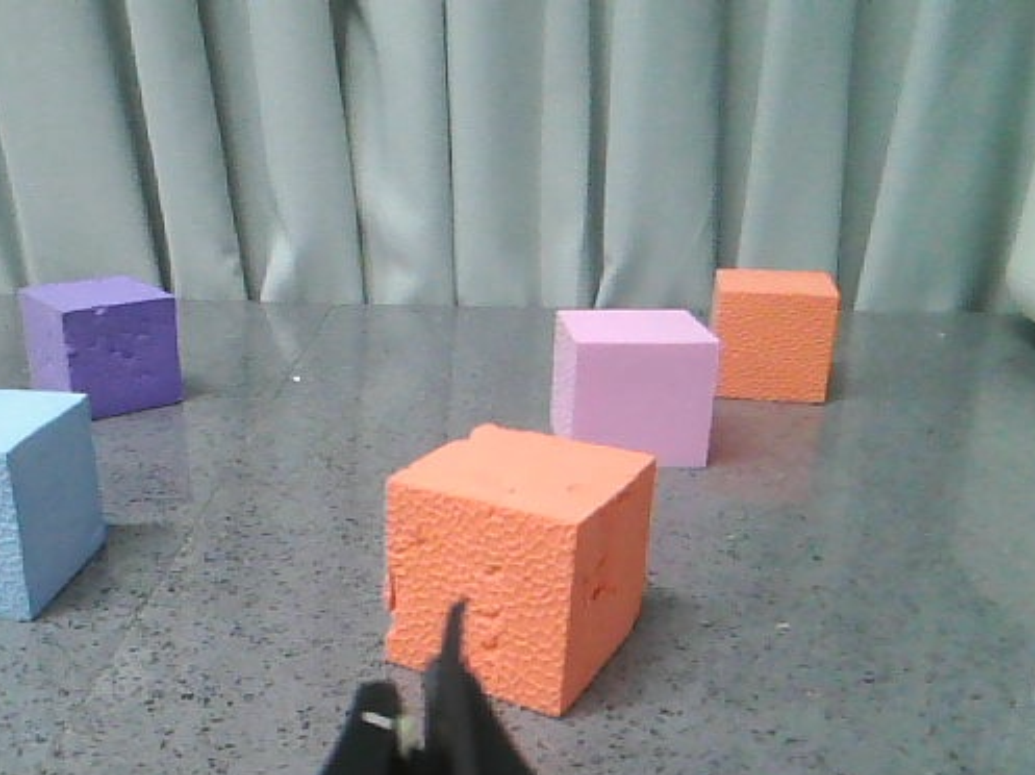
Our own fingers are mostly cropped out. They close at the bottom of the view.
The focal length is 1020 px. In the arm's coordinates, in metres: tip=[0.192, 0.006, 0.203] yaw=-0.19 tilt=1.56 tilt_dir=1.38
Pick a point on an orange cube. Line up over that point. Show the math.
Orange cube: pixel (521, 526)
Where the gripper would land: below the picture
Error right in the picture ~ 0.026 m
Error up in the picture ~ 0.154 m
Picture right, in the arm's axes = (cos(yaw), sin(yaw)) = (cos(-0.19), sin(-0.19)) = (0.982, -0.189)
Picture up, in the arm's axes = (-sin(yaw), cos(yaw)) = (0.189, 0.982)
Move = error right * picture right + error up * picture up = 0.026 * (0.982, -0.189) + 0.154 * (0.189, 0.982) = (0.055, 0.146) m
Goal = tip + move = (0.192, 0.006) + (0.055, 0.146) = (0.247, 0.152) m
Length of the move = sqrt(0.055**2 + 0.146**2) = 0.156 m
Lined up to begin with (within 0.02 m)? 0.156 >= 0.02, so no
